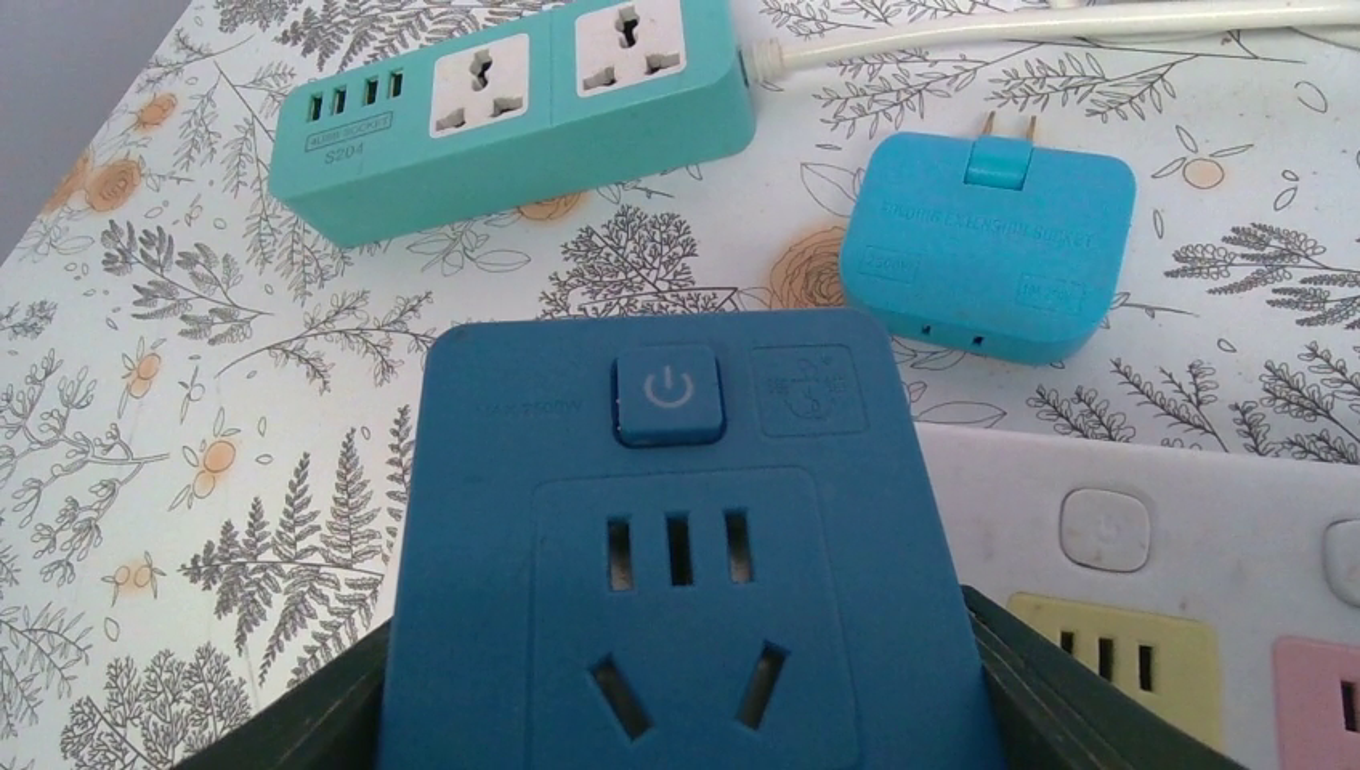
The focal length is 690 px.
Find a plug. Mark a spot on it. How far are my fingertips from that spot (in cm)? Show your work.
Where the fingertips would meet: at (696, 636), depth ≈ 9.5 cm
Plug: at (988, 220), depth ≈ 17.2 cm
Ahead = object depth - fingertip depth = 17.2 - 9.5 = 7.7 cm
Right of the fingertips ≈ 7.5 cm
Down from the fingertips ≈ -7.7 cm
Distance = sqrt(ahead^2 + right^2 + down^2) = sqrt(7.7^2 + 7.5^2 + (-7.7)^2) = 13.2 cm
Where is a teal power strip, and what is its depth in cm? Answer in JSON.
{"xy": [582, 97], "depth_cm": 20.2}
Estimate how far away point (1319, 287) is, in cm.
16.2
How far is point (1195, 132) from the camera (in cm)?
18.3
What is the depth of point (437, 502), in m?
0.077
